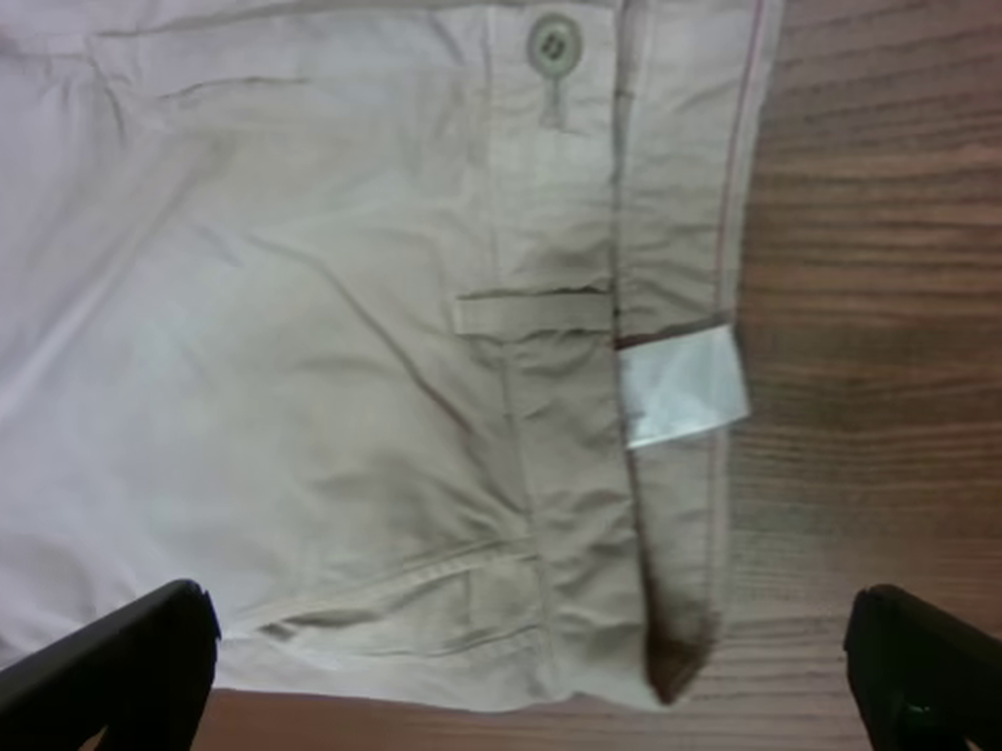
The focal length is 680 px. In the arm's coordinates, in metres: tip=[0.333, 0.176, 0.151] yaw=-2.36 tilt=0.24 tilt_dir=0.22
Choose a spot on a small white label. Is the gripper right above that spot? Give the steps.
Small white label: at (683, 382)
Where the gripper would land: (622, 339)
Gap right in the image ≈ 0.022 m
Gap up in the image ≈ -0.015 m
Image right, in the arm's axes = (cos(yaw), sin(yaw)) = (cos(-2.36), sin(-2.36)) = (-0.710, -0.704)
Image up, in the arm's axes = (-sin(yaw), cos(yaw)) = (0.704, -0.710)
Move = gap right * image right + gap up * image up = 0.022 * (-0.710, -0.704) + (-0.015) * (0.704, -0.710) = (-0.026, -0.005) m
Goal = tip + move = (0.333, 0.176) + (-0.026, -0.005) = (0.307, 0.171) m
Length of the move = sqrt((-0.026)^2 + (-0.005)^2) = 0.026 m
Lined up (within 0.02 m)? 0.026 >= 0.02, so no
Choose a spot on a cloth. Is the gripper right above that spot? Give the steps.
Cloth: at (289, 236)
Where the gripper would land: (622, 339)
Gap right in the image ≈ -0.130 m
Gap up in the image ≈ 0.033 m
Image right, in the arm's axes = (cos(yaw), sin(yaw)) = (cos(-2.36), sin(-2.36)) = (-0.710, -0.704)
Image up, in the arm's axes = (-sin(yaw), cos(yaw)) = (0.704, -0.710)
Move = gap right * image right + gap up * image up = -0.130 * (-0.710, -0.704) + 0.033 * (0.704, -0.710) = (0.116, 0.068) m
Goal = tip + move = (0.333, 0.176) + (0.116, 0.068) = (0.449, 0.244) m
Length of the move = sqrt(0.116^2 + 0.068^2) = 0.134 m
Lined up (within 0.02 m)? 0.134 >= 0.02, so no
